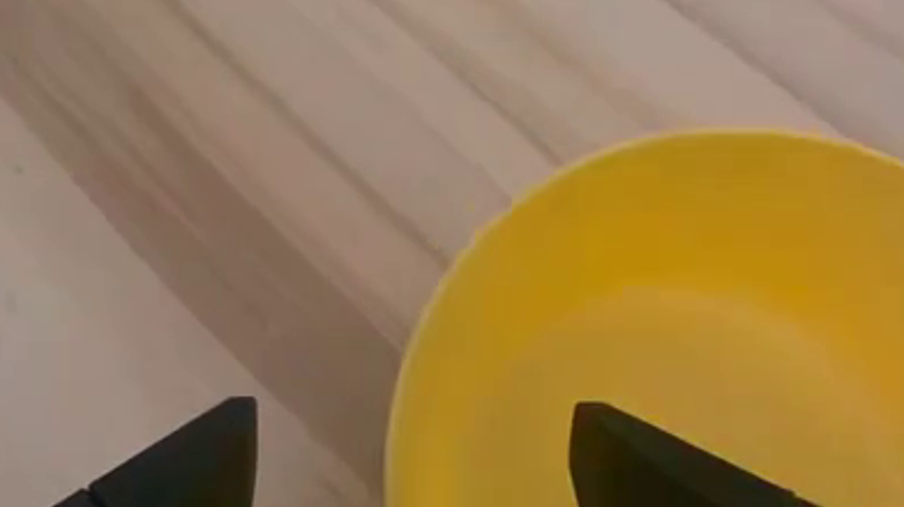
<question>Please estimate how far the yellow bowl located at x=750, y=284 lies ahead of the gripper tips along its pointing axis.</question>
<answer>5.2 cm</answer>
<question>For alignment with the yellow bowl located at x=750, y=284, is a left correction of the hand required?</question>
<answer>No</answer>
